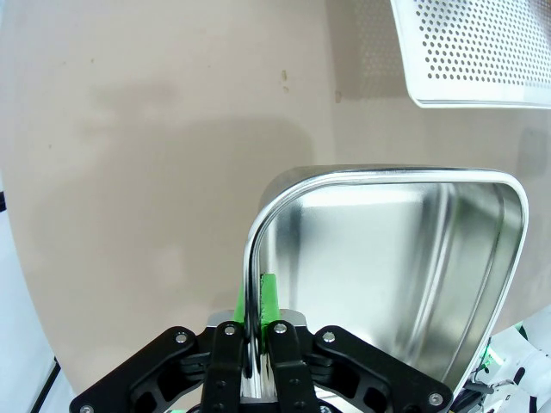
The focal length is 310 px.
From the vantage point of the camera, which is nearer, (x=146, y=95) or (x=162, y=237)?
(x=146, y=95)

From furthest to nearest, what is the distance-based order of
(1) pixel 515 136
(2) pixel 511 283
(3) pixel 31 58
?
(2) pixel 511 283, (1) pixel 515 136, (3) pixel 31 58

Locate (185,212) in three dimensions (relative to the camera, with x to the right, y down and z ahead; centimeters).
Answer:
(-8.9, 0.1, 30.0)

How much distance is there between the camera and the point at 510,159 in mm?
367

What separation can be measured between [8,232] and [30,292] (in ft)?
2.122

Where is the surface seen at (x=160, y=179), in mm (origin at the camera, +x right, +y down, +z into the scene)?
(-111, -31, 287)

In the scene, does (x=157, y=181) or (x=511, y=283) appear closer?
(x=157, y=181)

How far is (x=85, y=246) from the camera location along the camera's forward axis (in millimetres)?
288

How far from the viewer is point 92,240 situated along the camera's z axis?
0.945 ft

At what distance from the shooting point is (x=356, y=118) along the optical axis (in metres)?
0.308

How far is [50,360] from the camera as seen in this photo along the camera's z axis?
80.5 centimetres

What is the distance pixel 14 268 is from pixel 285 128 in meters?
0.930

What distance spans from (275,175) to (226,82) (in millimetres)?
103

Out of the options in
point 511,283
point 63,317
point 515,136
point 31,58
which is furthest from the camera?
point 511,283

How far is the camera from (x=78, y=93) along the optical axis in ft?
0.808

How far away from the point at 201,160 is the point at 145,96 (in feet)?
0.270

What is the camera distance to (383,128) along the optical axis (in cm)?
31.6

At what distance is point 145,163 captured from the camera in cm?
28.0

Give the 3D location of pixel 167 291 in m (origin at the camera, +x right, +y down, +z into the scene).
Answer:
(-0.118, 0.087, 0.319)

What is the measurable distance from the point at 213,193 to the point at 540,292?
691 mm

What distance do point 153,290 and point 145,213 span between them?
87 millimetres

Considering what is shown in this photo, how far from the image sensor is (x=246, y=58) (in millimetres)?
272

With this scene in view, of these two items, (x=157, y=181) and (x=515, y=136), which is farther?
(x=515, y=136)
